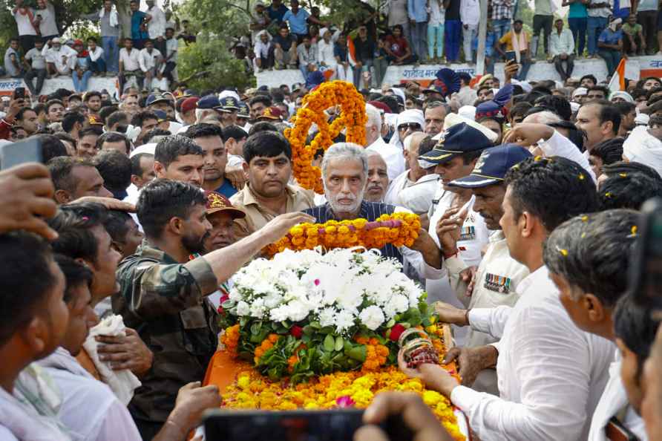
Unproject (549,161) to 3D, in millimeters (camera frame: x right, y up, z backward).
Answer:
(986, 266, -3135)

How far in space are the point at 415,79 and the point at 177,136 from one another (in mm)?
14240

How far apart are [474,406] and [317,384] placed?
0.76 metres

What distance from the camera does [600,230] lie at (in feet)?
7.14

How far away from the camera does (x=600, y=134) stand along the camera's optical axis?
7301 millimetres

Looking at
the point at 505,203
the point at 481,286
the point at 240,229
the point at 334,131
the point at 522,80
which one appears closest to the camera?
the point at 505,203

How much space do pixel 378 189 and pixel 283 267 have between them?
2623 millimetres

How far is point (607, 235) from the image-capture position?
2.15 metres

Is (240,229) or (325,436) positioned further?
(240,229)

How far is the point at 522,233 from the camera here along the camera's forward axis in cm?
303

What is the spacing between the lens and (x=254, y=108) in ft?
38.4

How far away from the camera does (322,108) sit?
216 inches

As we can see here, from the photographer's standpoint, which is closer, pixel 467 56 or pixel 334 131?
pixel 334 131

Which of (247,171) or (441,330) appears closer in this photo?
(441,330)

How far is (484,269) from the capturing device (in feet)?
12.9

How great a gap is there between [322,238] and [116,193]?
7.83 ft

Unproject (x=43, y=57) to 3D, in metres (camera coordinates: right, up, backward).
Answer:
(-9.13, 5.17, -22.05)

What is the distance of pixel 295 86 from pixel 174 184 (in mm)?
15681

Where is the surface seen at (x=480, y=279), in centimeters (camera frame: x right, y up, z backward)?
(86, -34, -399)

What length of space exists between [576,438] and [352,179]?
102 inches

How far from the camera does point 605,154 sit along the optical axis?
6191mm

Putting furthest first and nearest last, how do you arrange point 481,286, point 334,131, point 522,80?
point 522,80, point 334,131, point 481,286

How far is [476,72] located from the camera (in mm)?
16188
